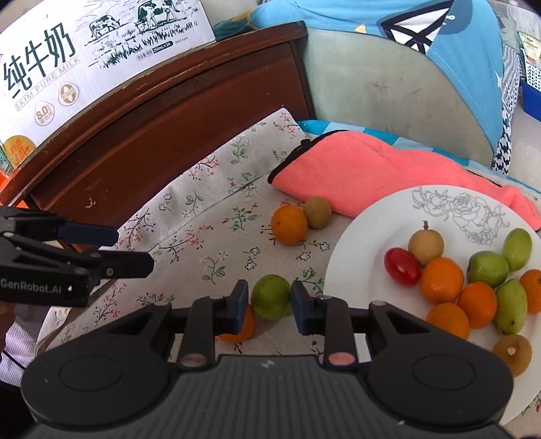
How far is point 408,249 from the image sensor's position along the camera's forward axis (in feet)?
0.53

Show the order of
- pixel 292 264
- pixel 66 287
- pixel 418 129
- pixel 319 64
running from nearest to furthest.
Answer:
pixel 66 287
pixel 292 264
pixel 418 129
pixel 319 64

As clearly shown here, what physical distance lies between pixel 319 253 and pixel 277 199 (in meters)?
0.09

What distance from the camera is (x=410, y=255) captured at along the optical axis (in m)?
0.15

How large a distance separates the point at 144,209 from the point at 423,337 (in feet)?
1.00

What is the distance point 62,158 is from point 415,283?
0.35 m

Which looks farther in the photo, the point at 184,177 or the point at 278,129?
the point at 278,129

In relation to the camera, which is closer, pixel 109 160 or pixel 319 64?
pixel 109 160

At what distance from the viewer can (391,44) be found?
226mm

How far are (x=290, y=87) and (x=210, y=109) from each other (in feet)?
0.49

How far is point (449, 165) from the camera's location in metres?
0.20

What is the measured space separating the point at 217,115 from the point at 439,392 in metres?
0.35

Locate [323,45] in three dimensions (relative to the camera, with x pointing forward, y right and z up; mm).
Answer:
(310, 88, 283)

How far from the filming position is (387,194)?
0.672 ft

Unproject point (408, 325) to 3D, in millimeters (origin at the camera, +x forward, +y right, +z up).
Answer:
(71, 48, -33)

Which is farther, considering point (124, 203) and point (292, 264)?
point (124, 203)

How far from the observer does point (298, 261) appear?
20.8 cm

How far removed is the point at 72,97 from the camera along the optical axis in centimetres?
21.8

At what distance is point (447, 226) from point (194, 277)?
9.11 inches

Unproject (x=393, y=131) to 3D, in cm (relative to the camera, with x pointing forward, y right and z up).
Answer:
(32.5, 19.0, 14.3)

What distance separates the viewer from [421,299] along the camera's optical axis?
0.14 metres

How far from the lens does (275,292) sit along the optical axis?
0.14 metres

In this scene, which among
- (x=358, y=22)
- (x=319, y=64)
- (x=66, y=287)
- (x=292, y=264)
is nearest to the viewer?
(x=66, y=287)
